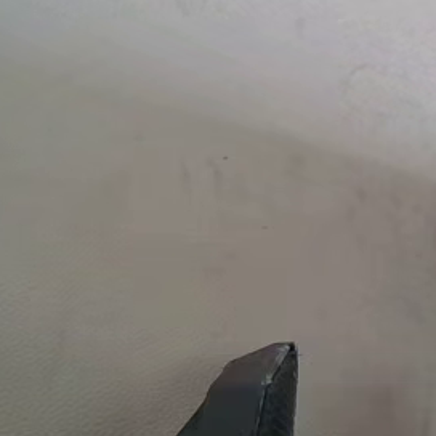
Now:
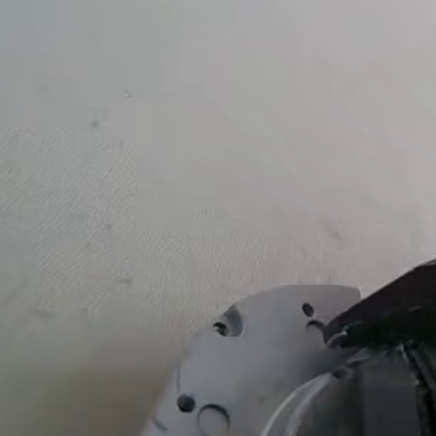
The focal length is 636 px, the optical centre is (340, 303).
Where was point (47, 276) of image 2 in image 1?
[422, 165]
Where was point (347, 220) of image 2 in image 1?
out of view
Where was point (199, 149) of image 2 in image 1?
out of view
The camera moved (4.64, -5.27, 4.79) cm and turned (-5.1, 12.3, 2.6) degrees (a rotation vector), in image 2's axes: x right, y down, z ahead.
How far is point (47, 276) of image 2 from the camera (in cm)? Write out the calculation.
In image 1: (422, 165)
Lens distortion: small
With the camera's turn undone = (422, 165) rotated by (5.1, -12.3, -2.6) degrees = (277, 104)
Parallax in x = 277 - 47 = 230 px
Pixels from centre = 277 - 340 = -63 px
Depth = (focal length × move right - pixels from centre × move ahead) / parallax = (636 × 4.64 - (-63) × 4.79) / 230 = (2951.04 - (-301.77)) / 230 = 3252.81 / 230 = 14.1 cm
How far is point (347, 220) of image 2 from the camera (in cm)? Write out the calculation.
In image 1: out of view, so can't triangulate
Estimated depth ≈ 21.6 cm
